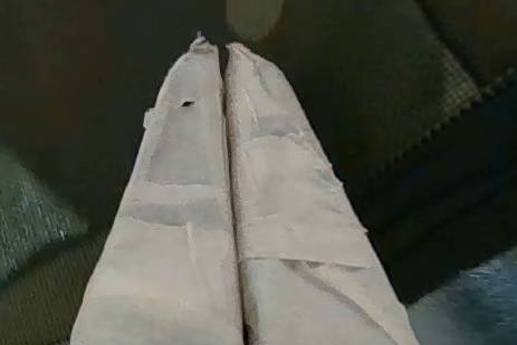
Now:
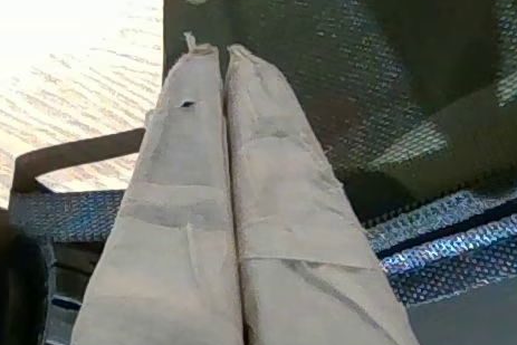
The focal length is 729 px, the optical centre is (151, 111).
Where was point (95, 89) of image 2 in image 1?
out of view
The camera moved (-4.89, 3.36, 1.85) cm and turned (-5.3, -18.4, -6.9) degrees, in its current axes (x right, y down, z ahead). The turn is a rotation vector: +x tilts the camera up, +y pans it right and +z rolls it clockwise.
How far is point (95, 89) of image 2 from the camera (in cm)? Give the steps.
Same point in image 1: out of view, so can't triangulate
Depth by eye ≈ 37.0 cm
